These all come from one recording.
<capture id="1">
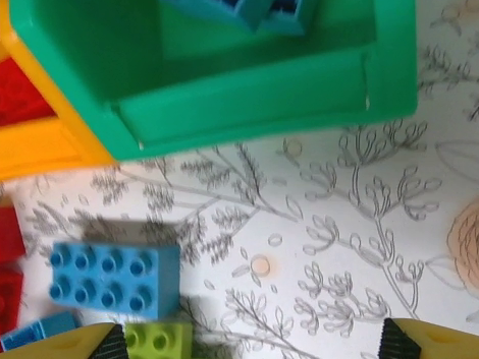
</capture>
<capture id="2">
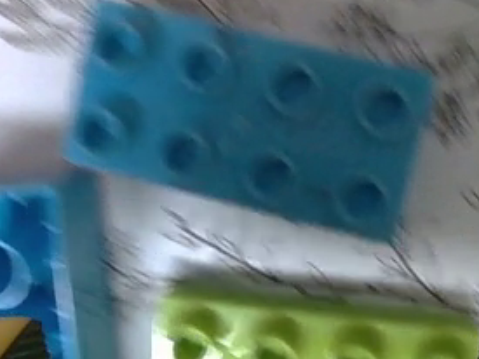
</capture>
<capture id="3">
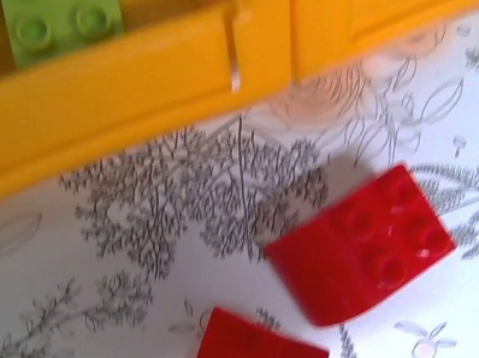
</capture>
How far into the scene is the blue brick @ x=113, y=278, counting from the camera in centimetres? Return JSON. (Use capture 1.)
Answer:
{"estimate_cm": 18.6}
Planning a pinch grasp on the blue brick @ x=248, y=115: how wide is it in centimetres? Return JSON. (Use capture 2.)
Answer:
{"estimate_cm": 3.0}
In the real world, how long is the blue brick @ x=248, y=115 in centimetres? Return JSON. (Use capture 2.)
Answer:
{"estimate_cm": 6.2}
